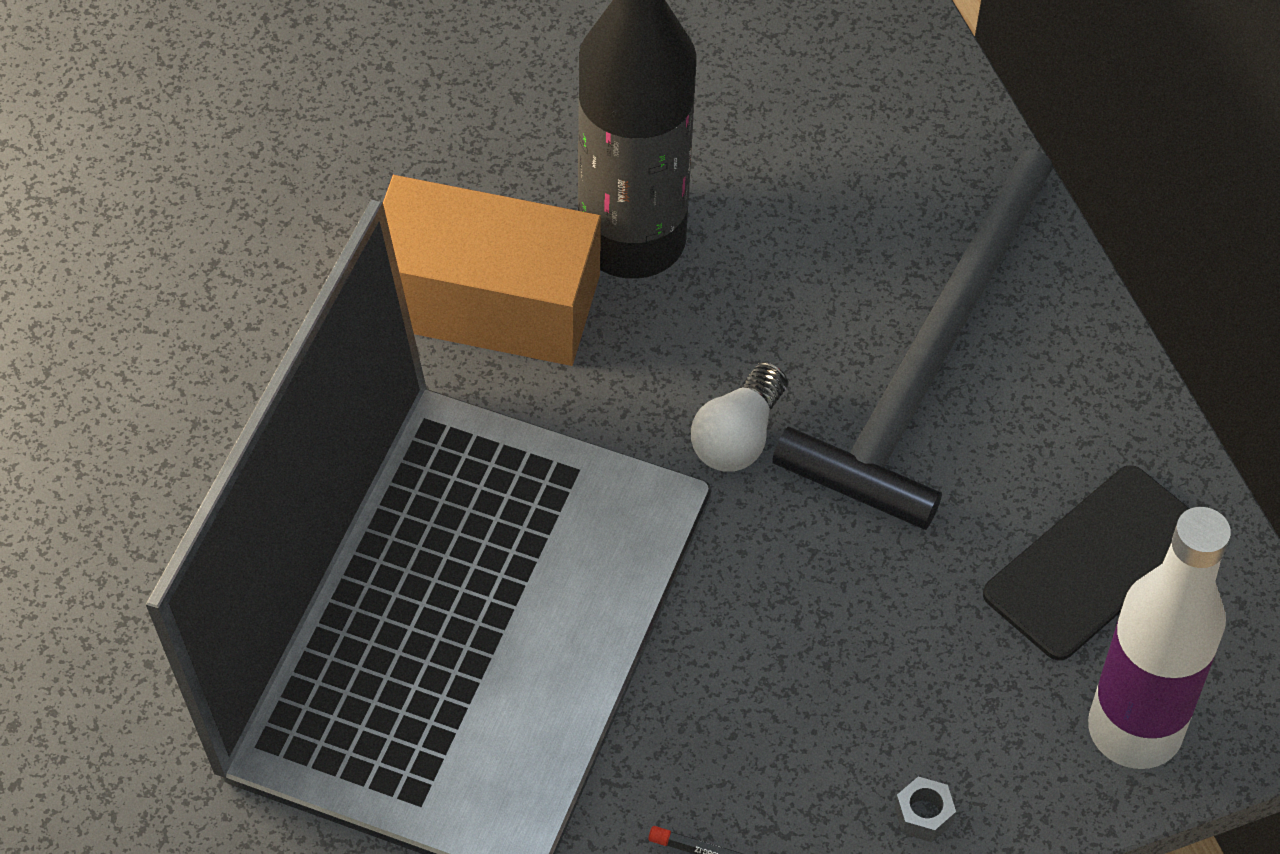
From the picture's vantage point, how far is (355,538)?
6.104 ft

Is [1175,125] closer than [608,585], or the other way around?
[608,585]

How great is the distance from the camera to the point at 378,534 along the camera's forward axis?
1863mm

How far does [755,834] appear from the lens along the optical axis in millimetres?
1762

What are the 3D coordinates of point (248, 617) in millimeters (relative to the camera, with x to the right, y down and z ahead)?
(-235, 114, 1736)

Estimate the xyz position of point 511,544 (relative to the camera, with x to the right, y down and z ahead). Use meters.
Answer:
(-0.083, 0.075, 1.860)

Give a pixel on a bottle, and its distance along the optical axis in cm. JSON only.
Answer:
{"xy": [1163, 648], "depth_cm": 167.7}

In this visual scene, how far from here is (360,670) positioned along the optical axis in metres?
1.80

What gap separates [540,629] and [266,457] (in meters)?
0.23

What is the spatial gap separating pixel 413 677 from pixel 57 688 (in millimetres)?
223

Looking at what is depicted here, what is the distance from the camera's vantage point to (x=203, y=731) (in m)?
1.72

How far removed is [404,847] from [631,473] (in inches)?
11.78

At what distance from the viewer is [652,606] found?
1837mm

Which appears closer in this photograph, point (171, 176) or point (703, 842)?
point (703, 842)

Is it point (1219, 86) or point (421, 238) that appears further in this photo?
point (1219, 86)

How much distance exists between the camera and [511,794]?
1.76 meters

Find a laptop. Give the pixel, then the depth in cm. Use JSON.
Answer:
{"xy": [414, 589], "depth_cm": 183.9}

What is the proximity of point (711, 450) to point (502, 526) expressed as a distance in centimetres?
14.4

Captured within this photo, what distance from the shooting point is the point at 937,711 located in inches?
71.36
